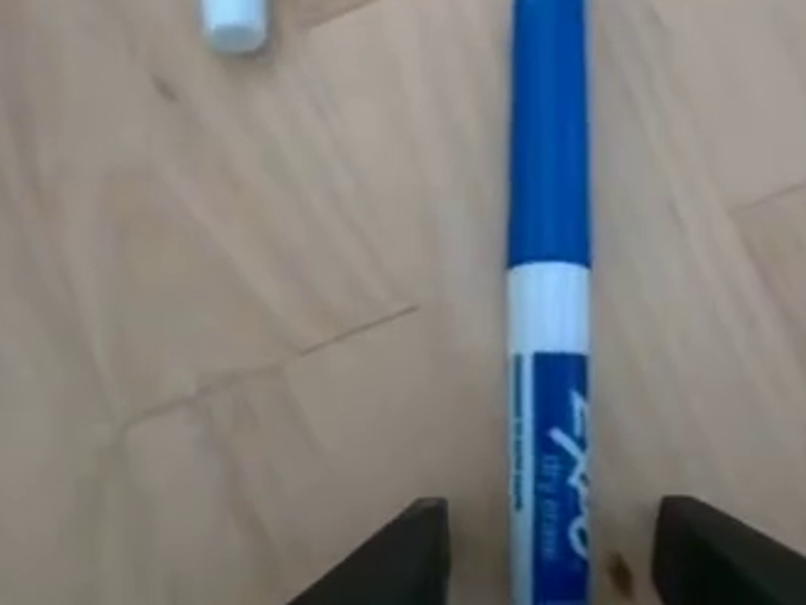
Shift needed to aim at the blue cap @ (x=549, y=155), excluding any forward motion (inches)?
left: 0.1 inches, then up: 1.9 inches
